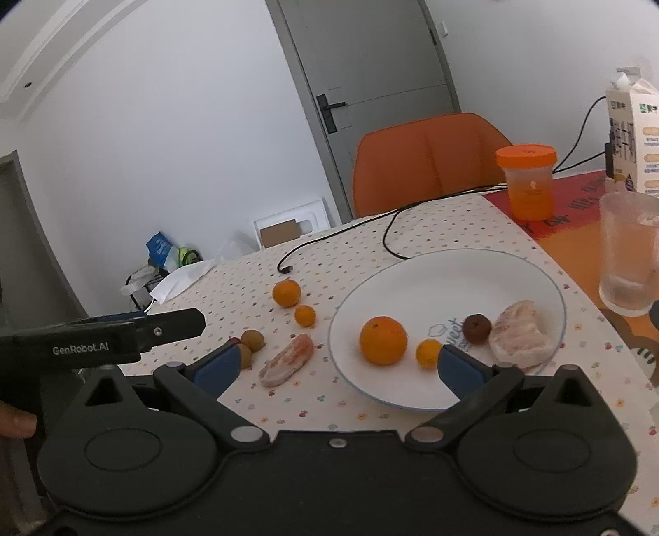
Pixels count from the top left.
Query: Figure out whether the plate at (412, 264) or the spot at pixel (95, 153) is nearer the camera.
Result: The plate at (412, 264).
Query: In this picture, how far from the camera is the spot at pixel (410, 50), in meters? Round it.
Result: Roughly 1.39 meters.
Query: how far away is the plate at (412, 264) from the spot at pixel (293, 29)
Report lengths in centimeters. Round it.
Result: Roughly 173 centimeters.
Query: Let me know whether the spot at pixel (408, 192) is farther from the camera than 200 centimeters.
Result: No.
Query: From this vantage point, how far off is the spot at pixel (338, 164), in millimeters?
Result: Roughly 1715 millimeters.
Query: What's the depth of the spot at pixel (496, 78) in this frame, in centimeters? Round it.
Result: Roughly 99 centimeters.
